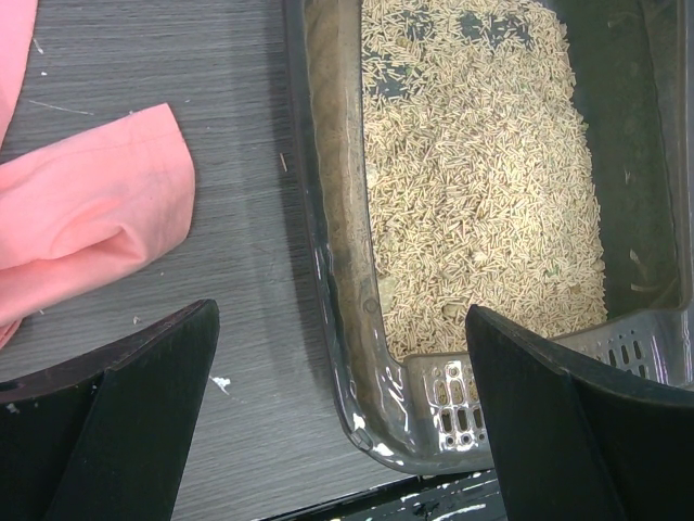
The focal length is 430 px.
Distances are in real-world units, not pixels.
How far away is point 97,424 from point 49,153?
9.42 inches

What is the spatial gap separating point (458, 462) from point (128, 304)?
8.85 inches

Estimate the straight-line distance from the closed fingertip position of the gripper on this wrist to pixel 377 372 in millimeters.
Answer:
88

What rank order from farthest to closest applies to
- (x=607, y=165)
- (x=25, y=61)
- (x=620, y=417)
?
(x=607, y=165) → (x=25, y=61) → (x=620, y=417)

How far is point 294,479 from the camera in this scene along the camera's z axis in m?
0.295

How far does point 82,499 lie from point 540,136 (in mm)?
351

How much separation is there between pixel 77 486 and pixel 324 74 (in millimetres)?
200

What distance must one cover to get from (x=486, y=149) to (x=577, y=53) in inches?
4.65

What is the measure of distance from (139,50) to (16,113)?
84 millimetres

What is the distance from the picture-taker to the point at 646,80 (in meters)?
0.291

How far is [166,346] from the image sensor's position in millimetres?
106

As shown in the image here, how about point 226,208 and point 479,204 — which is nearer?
point 226,208

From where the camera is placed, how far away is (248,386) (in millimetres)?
289

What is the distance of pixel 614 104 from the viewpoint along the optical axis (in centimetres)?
31.5

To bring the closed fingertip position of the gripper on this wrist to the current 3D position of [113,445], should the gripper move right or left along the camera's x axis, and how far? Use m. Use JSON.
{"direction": "left", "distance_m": 0.044}

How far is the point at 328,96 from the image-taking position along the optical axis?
0.218 m

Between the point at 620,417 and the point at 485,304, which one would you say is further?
the point at 485,304

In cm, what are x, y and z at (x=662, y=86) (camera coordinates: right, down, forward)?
(21.2, -11.8, 28.3)

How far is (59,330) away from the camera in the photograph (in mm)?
263

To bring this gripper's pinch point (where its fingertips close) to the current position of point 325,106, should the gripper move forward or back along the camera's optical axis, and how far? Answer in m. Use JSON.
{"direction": "forward", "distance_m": 0.070}

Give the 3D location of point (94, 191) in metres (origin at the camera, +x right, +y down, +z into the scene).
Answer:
(-0.151, -0.042, 0.251)

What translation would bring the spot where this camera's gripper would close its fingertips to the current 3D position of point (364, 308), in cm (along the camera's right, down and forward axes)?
(1.1, 0.7, 7.4)

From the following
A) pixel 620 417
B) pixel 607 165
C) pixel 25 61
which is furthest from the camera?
pixel 607 165

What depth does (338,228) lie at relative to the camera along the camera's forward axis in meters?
0.224

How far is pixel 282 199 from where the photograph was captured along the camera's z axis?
0.296m

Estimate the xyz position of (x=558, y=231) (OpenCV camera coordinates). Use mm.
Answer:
(166, -24, 331)
